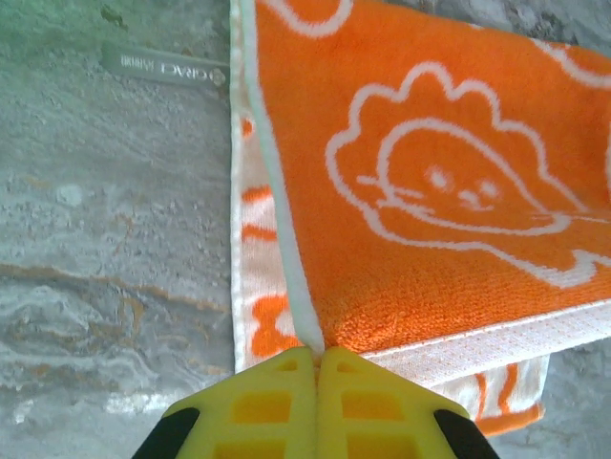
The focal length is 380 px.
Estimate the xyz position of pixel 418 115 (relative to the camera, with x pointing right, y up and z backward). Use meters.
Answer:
(0.059, 0.063, -0.205)

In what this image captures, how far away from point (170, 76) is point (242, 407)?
16.1 centimetres

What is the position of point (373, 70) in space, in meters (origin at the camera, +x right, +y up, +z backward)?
(0.033, 0.083, -0.194)

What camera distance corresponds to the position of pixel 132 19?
16.9cm

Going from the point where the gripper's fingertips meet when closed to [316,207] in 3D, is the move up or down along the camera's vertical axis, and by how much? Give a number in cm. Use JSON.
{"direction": "up", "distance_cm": 4.4}

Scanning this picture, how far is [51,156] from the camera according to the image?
166mm

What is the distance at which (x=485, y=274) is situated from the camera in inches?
4.80

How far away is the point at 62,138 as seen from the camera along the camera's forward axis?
16.7 centimetres

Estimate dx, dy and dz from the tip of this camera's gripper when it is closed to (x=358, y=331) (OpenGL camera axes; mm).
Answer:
(11, 10, -1)

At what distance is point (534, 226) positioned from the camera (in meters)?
0.174

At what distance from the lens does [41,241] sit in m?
0.169

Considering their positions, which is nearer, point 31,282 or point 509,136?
point 31,282

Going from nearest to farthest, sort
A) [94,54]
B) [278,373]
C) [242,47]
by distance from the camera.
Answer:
[278,373] < [94,54] < [242,47]

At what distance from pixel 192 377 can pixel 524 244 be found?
0.576 feet

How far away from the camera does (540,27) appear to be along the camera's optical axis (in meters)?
0.251

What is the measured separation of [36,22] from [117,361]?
159mm

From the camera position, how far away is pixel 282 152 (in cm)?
15.6

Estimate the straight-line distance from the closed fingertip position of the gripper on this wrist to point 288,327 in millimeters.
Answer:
126

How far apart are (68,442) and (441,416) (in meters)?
0.204

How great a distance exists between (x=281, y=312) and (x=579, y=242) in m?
0.149

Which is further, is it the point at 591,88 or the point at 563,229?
the point at 591,88

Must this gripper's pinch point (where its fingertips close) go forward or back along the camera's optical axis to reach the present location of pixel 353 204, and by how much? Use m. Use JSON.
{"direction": "forward", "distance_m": 0.063}

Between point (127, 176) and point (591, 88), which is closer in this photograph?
point (127, 176)

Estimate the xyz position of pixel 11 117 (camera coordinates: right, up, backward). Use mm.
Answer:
(-128, 48, -159)

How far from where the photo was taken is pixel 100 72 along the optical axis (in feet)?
0.551

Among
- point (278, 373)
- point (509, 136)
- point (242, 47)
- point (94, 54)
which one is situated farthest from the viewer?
point (509, 136)

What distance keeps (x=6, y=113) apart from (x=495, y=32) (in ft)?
0.866
